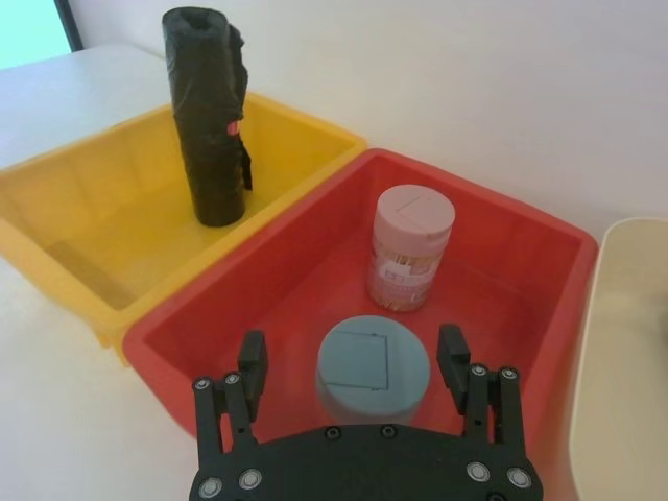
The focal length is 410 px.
**Depth order question: does point 56,236 come after point 255,144 going away from the camera? True or false?**
false

**At what distance from the camera does point 649,230 appear (centimetres)? Answer in a sentence.**
In camera coordinates, point 649,230 has a depth of 28.3 cm.

**Has point 247,319 got more than 40 cm of space between it and the camera? True or false?**
false

**How far is point 513,350 located from point 255,144 (centimetres)? Answer in a sentence.**
A straight line from point 513,350 to point 255,144 would be 29.5 cm long.

**Need depth of point 210,123 from the camera. Use centimetres. Answer in a sentence.**
The camera is separated from point 210,123 by 29.0 cm.

**Next, the distance between point 649,230 and point 210,123. Use centimetres. Answer in a sentence.**
In the real scene, point 649,230 and point 210,123 are separated by 31.7 cm, point to point.

**How far away from the viewer does point 513,350 sit (centimetres)? Answer in a sentence.**
The z-distance from the camera to point 513,350 is 28.5 cm.

**Along the viewing direction, how far away is point 54,231 (centimetres)? Answer in a sentence.**
The distance between the camera and point 54,231 comes out to 32.1 cm.

